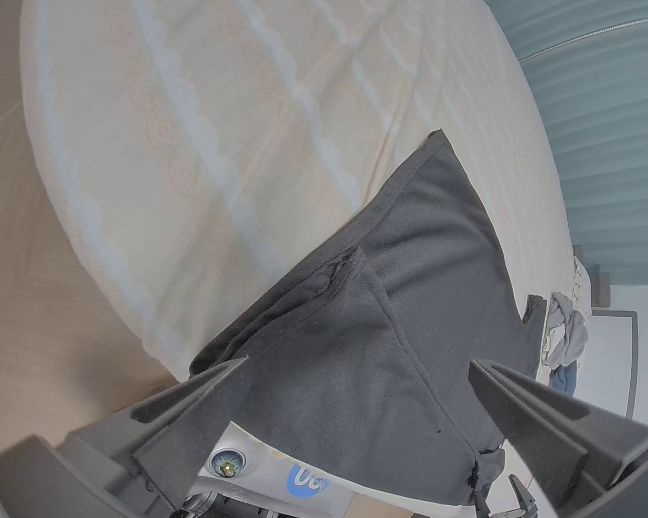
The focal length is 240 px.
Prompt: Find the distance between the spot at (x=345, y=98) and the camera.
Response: 0.167 m

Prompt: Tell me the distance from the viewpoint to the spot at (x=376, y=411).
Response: 0.166 m

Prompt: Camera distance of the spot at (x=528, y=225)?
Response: 0.398 m

